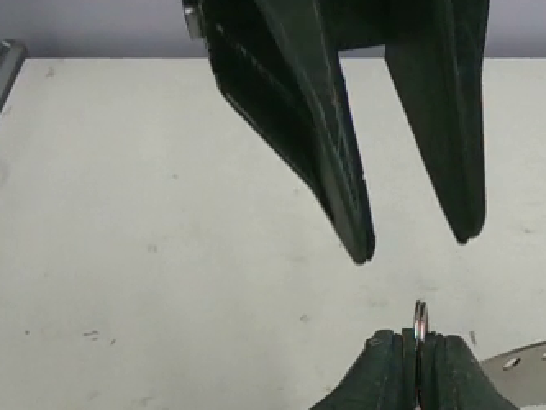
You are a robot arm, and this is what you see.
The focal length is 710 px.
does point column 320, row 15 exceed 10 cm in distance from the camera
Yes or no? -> Yes.
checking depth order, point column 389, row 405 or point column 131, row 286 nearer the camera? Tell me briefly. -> Point column 389, row 405 is closest.
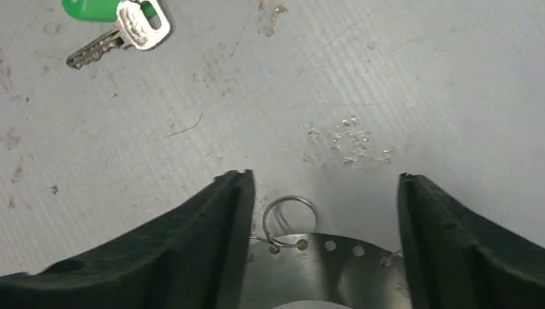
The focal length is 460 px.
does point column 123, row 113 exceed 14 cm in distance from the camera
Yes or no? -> Yes.
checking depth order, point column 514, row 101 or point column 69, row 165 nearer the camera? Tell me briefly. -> Point column 514, row 101 is closest.
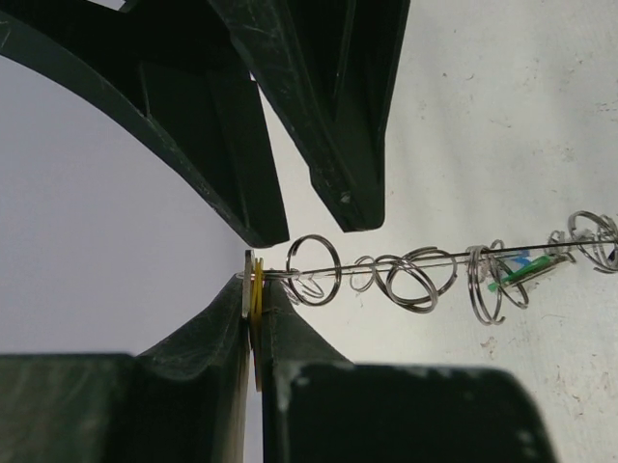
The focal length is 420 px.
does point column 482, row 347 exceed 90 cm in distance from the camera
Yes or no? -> No.
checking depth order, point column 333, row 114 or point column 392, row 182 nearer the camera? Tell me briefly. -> Point column 333, row 114 is closest.
